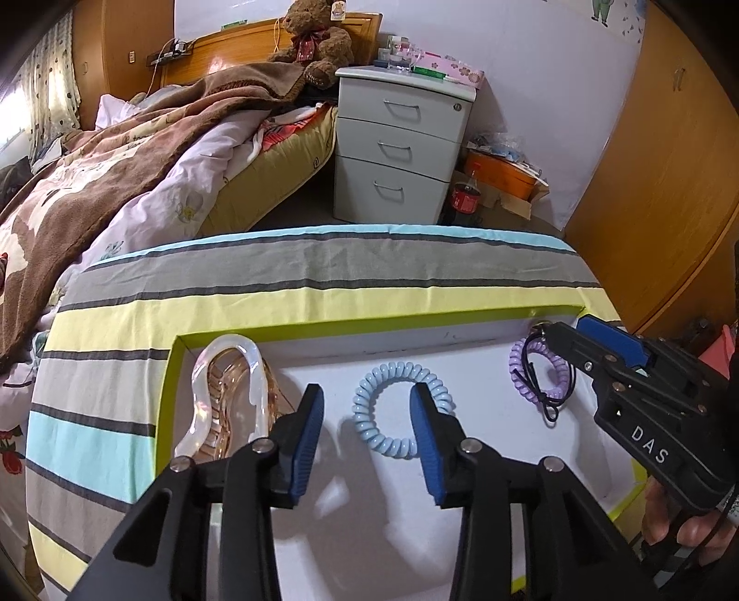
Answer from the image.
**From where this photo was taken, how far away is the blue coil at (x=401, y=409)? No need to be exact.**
about 15 cm

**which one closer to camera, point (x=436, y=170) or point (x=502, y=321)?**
point (x=502, y=321)

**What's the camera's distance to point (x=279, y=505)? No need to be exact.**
about 6 cm

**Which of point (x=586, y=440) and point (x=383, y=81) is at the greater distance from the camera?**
point (x=383, y=81)

